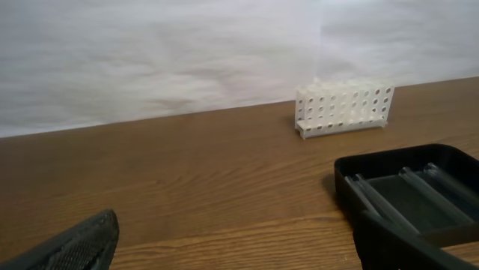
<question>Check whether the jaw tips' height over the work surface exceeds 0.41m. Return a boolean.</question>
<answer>False</answer>
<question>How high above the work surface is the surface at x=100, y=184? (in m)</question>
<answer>0.000m</answer>
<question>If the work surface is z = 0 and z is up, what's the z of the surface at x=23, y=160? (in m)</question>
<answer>0.000m</answer>
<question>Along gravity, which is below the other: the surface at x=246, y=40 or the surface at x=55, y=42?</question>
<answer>The surface at x=246, y=40</answer>
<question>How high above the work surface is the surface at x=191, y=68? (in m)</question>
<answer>0.112m</answer>
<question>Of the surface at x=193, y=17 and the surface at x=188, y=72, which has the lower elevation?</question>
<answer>The surface at x=188, y=72</answer>
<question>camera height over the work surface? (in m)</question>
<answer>0.252m</answer>
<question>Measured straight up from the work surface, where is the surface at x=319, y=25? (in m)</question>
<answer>0.179m</answer>
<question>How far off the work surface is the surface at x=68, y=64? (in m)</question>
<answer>0.152m</answer>
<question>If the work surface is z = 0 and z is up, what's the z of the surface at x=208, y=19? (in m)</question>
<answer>0.213m</answer>
